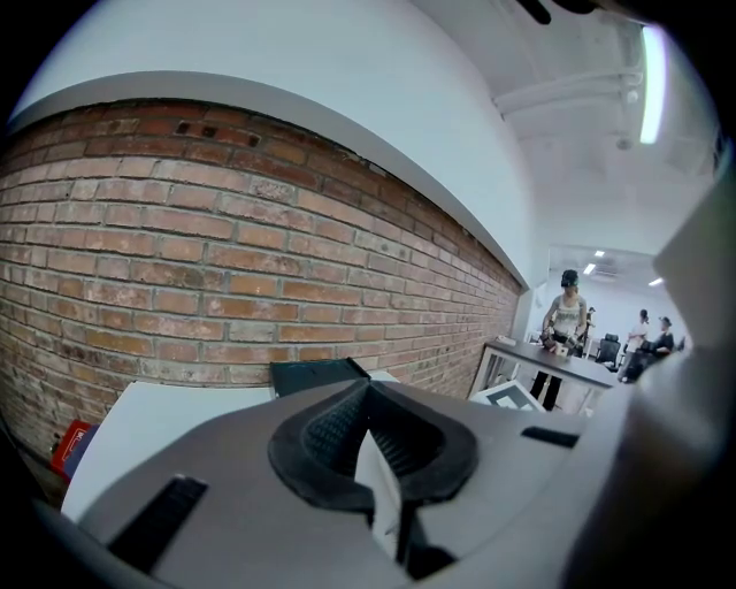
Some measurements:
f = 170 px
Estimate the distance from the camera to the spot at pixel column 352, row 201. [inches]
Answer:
18.7
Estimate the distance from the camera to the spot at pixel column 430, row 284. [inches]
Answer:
29.1
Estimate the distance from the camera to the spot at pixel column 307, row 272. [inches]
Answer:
17.3
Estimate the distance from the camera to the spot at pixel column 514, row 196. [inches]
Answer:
39.5
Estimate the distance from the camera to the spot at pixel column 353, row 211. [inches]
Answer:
19.0
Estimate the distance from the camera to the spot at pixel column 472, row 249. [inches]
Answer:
36.6
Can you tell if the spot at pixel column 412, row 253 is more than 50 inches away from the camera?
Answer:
No
